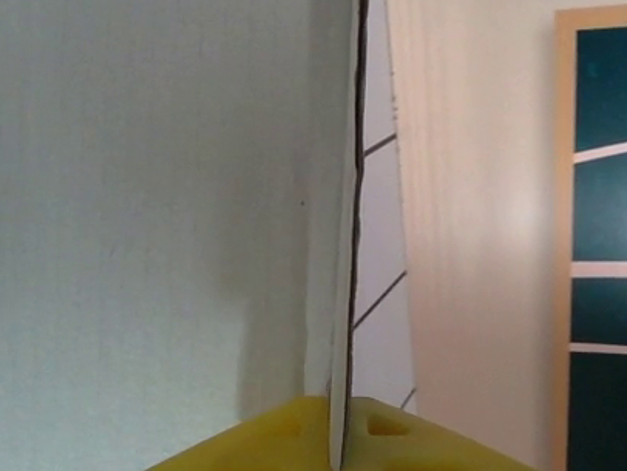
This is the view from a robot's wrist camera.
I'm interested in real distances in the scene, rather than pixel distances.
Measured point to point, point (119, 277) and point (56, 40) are 3.2 inches apart.
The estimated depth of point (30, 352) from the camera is 7.4 inches.
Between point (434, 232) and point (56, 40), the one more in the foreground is point (56, 40).
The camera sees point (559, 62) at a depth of 13.2 inches.
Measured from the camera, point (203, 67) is 9.4 inches away.
